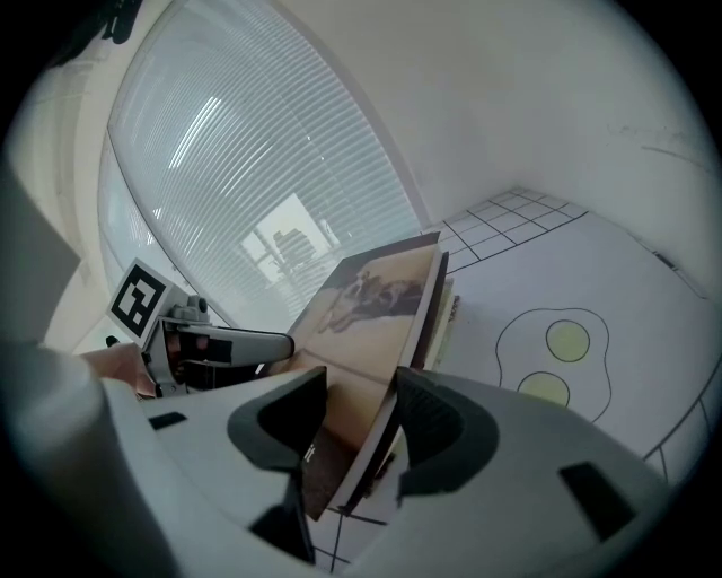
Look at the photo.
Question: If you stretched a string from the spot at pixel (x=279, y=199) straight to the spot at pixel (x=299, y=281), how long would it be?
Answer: 29.7 cm

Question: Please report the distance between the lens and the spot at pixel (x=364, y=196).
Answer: 44.0 cm

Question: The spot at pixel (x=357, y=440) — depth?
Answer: 7.2 cm

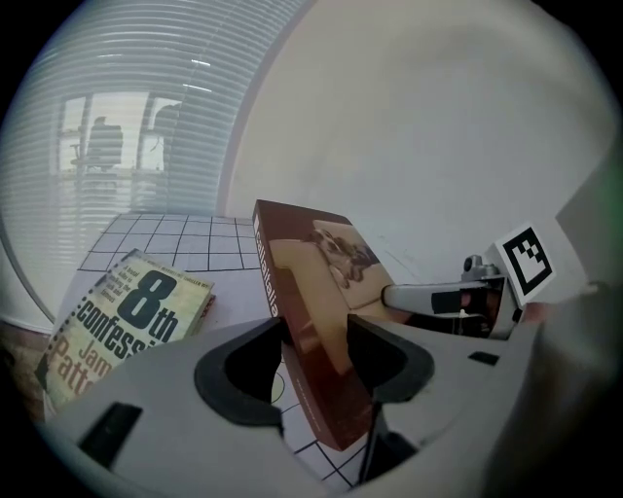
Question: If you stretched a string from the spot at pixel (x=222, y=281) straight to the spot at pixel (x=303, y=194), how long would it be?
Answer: 38.7 cm

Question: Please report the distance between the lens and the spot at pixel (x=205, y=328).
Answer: 16.2 cm

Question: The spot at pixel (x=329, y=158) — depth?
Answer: 44.4 cm

